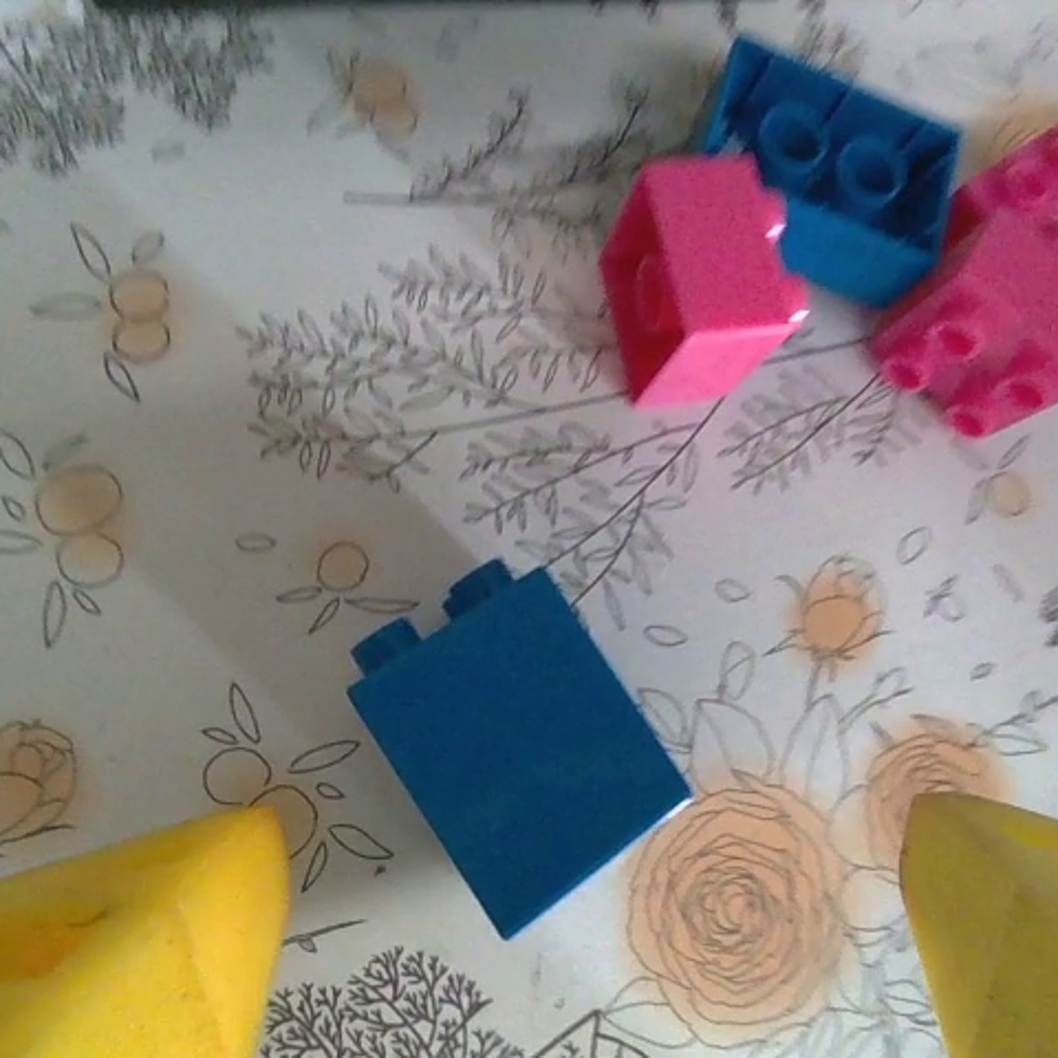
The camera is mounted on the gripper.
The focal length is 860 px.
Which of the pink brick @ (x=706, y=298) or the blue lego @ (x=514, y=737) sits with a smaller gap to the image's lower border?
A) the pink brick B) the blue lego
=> B
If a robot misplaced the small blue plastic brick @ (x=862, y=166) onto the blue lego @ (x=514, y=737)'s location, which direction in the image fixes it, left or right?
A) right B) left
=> A
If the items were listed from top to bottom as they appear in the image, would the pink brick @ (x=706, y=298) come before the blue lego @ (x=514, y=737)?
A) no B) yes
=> B
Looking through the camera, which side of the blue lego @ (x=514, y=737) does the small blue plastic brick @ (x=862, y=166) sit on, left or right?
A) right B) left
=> A
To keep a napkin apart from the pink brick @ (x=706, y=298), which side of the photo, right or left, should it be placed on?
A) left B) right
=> A
